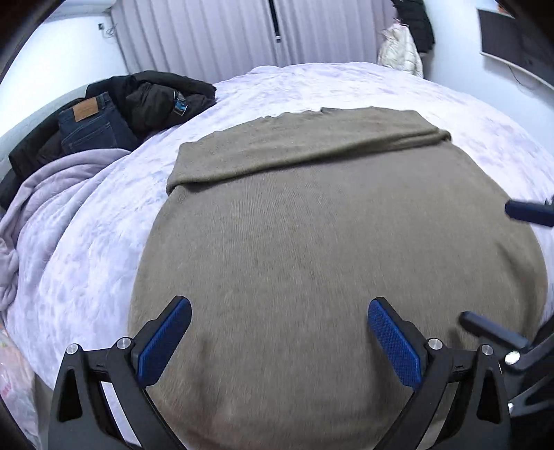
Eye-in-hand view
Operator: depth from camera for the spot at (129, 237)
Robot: Around 21.3 centimetres
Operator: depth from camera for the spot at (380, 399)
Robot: Around 8.7 centimetres
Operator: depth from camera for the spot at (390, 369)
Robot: Around 9.8 centimetres
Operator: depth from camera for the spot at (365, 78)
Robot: Around 60.9 centimetres
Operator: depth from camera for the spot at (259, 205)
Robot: Around 20.6 centimetres
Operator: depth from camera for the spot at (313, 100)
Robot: Around 45.5 centimetres
